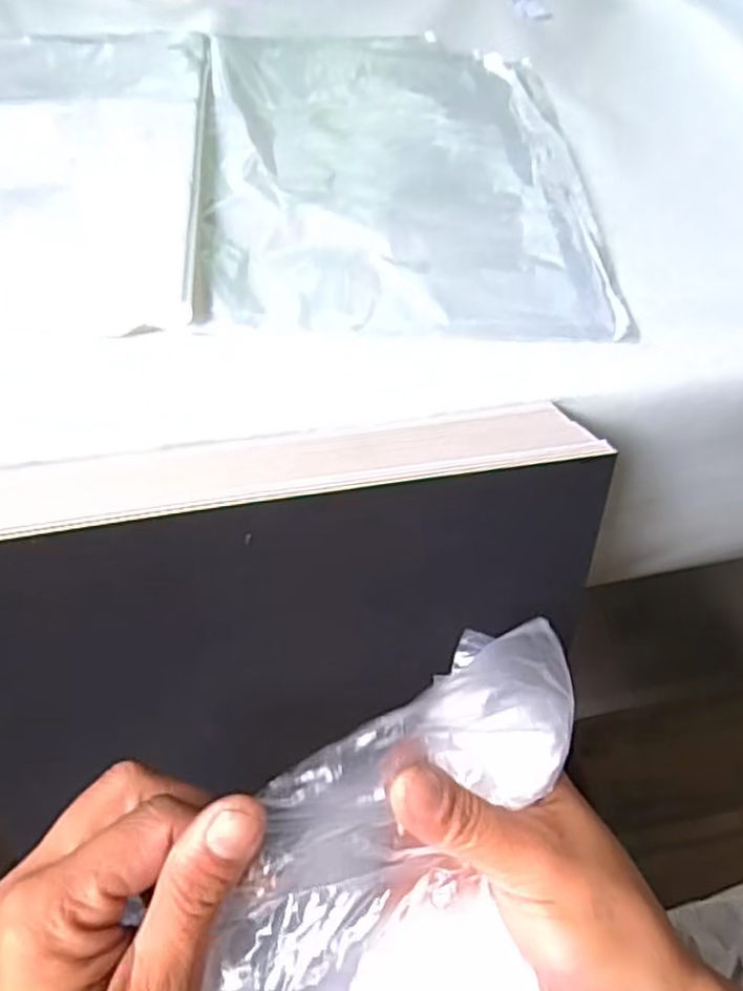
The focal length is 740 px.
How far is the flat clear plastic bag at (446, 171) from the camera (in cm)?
43.3
